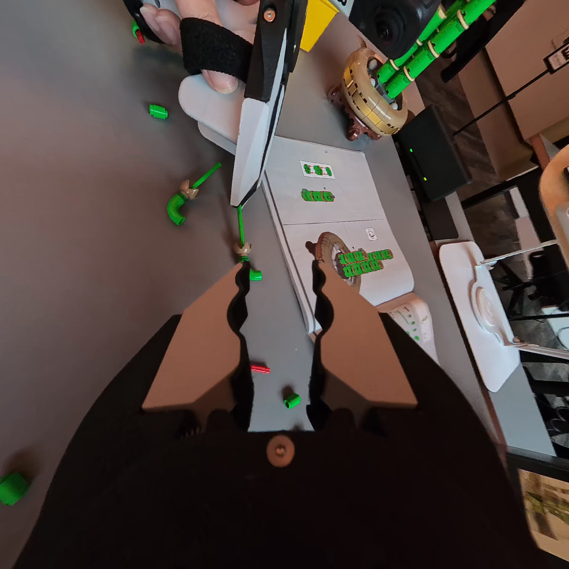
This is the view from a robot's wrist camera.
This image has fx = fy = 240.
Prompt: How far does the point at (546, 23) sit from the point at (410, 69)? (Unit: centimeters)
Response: 697.2cm.

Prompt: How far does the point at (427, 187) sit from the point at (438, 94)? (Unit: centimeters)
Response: 368.8cm.

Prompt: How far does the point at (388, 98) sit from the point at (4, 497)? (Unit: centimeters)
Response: 42.7cm.

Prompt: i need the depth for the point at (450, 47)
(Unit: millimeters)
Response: 2050mm.

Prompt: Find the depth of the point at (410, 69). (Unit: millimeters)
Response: 257mm.

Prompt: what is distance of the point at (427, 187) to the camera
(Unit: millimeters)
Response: 387mm.

